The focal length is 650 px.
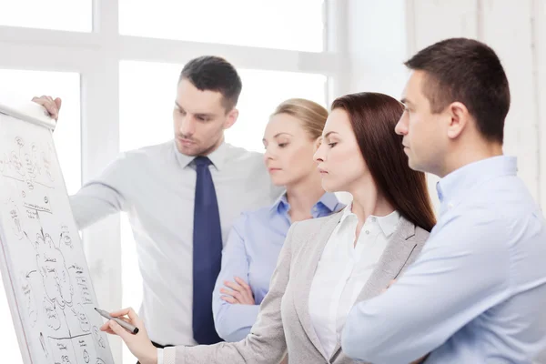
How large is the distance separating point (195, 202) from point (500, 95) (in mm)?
1545

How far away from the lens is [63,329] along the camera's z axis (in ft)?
5.65

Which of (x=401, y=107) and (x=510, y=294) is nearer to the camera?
(x=510, y=294)

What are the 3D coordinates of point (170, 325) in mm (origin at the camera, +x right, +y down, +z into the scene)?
(-410, 575, 2625)

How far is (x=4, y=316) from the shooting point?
109 inches

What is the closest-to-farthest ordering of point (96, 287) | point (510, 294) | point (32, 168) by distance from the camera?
1. point (510, 294)
2. point (32, 168)
3. point (96, 287)

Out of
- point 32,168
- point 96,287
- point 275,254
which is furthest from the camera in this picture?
point 96,287

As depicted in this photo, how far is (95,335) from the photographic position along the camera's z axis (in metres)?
1.90

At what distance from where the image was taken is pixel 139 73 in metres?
3.14

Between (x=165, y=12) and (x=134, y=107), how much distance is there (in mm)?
514

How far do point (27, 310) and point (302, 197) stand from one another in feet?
4.05

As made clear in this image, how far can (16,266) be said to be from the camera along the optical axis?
1595 mm

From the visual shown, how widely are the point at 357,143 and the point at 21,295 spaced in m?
0.99

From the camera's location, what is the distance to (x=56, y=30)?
2877mm

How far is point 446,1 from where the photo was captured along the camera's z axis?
3148 mm

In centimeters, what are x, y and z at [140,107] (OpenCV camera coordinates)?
(-63, -36, 314)

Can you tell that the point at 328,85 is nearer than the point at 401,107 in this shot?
No

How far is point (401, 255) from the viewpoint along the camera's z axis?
1.79 metres

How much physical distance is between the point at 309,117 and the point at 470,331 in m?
1.37

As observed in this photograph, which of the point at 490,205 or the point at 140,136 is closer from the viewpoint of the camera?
the point at 490,205

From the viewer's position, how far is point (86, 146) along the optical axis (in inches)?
116

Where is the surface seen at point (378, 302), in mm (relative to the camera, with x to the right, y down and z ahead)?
(211, 242, 1314)

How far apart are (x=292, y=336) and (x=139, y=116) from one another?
166cm
